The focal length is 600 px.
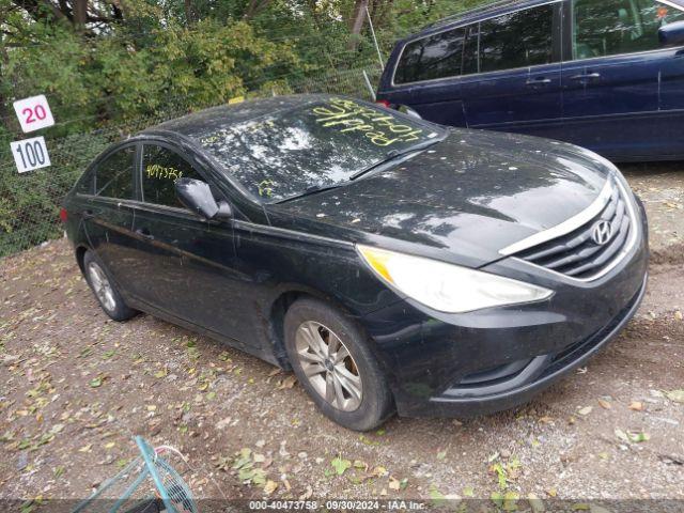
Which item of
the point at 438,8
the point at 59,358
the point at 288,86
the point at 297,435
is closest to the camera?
the point at 297,435

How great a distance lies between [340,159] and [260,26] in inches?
336

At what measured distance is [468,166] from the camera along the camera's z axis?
132 inches

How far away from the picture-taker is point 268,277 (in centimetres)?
310

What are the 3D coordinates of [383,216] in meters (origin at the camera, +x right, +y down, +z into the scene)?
(0.20, -0.19, 2.88)

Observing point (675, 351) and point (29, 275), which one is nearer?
point (675, 351)

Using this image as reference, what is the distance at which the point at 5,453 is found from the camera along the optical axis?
3.80 m

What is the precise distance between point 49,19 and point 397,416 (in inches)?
381

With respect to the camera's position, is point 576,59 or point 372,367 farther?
point 576,59

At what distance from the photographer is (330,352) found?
117 inches

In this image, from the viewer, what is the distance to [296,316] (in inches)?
120

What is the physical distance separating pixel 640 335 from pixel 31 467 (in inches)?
145

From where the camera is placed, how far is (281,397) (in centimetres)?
360

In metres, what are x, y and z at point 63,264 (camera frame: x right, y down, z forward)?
(-3.52, 0.10, 7.57)

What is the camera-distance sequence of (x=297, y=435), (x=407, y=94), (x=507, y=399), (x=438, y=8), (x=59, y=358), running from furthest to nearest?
1. (x=438, y=8)
2. (x=407, y=94)
3. (x=59, y=358)
4. (x=297, y=435)
5. (x=507, y=399)

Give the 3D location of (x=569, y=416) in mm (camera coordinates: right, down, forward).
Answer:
(1104, 776, 2906)

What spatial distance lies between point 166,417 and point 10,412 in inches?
56.1

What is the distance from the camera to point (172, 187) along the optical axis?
12.6ft

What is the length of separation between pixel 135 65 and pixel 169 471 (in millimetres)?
8364

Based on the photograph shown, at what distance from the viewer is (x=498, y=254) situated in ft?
8.31

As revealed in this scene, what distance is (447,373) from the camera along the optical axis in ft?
8.41

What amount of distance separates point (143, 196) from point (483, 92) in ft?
11.5

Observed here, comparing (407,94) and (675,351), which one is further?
(407,94)
